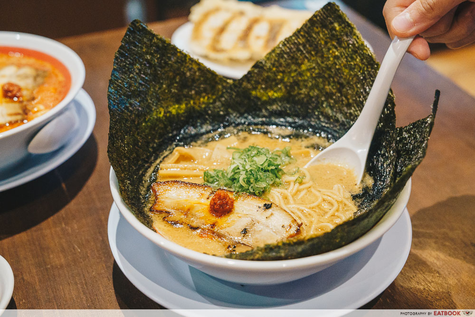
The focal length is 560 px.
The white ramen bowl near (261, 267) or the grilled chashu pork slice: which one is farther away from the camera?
the grilled chashu pork slice
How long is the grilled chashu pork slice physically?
10.5 centimeters
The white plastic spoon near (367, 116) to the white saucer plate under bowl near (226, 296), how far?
17.8 centimeters
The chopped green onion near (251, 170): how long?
7.2 centimeters
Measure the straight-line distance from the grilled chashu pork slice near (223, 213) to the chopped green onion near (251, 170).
4.7 centimeters
